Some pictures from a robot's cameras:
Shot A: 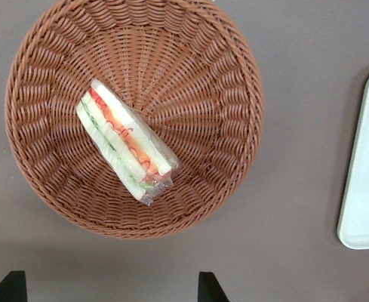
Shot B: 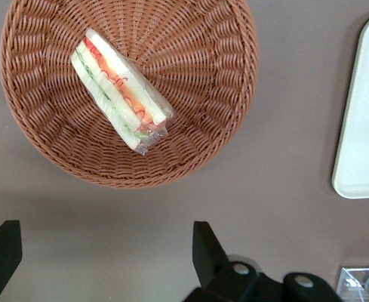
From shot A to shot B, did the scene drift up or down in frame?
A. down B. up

B.

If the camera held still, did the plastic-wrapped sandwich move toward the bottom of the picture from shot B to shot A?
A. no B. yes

B.

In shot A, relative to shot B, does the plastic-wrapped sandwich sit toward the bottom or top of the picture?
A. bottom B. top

A.

